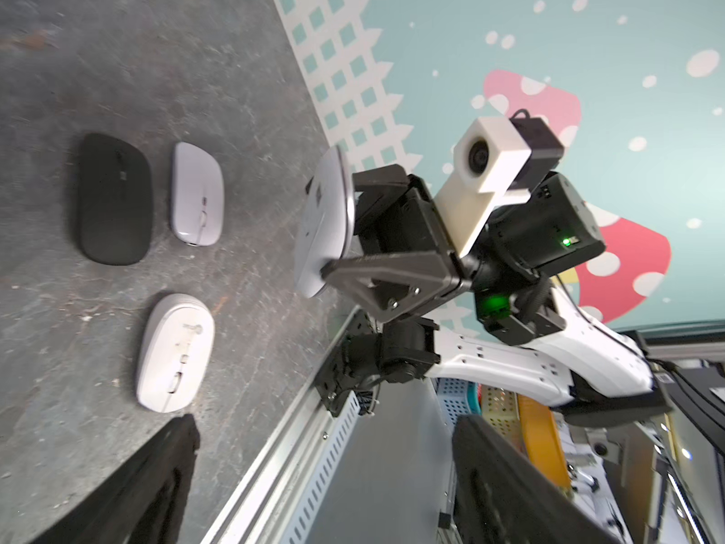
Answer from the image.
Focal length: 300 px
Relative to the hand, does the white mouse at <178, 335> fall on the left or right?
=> Left
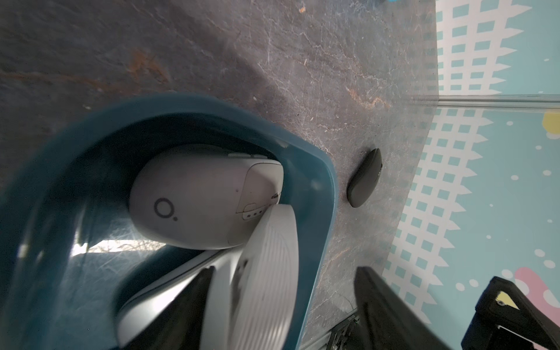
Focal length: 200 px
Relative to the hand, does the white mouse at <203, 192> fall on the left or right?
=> Left
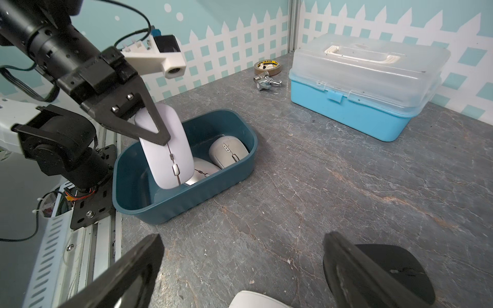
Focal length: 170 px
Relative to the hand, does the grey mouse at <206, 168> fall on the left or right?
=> Left
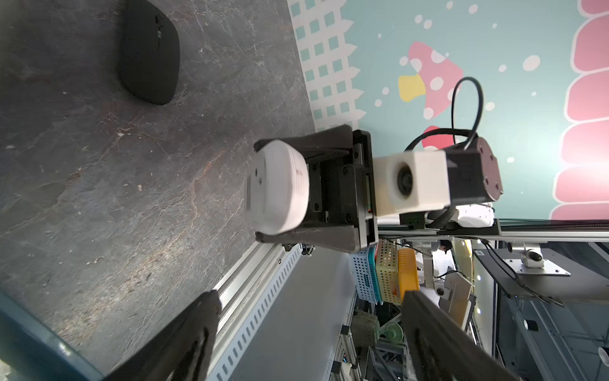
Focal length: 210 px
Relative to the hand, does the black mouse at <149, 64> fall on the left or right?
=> Left
